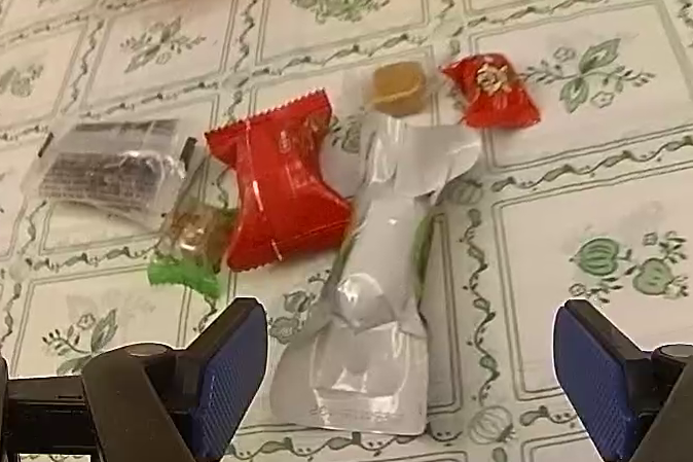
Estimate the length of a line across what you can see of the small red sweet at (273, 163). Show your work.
Physical span ≈ 5.4 cm
Endpoints: (264, 112), (291, 255)
Apparent span = √((291 − 264)² + (255 − 112)²) = 146 px
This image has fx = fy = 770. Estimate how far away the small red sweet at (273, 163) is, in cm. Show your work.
Distance = focal length × physical span ÷ apparent span = 770 × 5.4 ÷ 146 = 28.5 cm
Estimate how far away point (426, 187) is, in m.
0.256
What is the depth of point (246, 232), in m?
0.264
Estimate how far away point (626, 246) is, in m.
0.244
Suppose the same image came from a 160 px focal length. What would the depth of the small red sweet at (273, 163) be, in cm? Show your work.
Distance = focal length × physical span ÷ apparent span = 160 × 5.4 ÷ 146 = 5.9 cm
